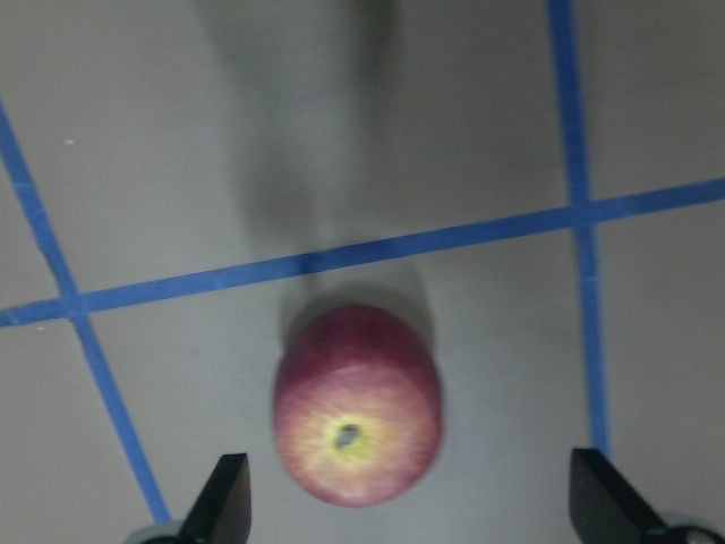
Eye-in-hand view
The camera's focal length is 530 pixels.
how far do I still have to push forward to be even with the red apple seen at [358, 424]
1.6 inches forward.
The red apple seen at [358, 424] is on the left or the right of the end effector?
From what I can see, left.
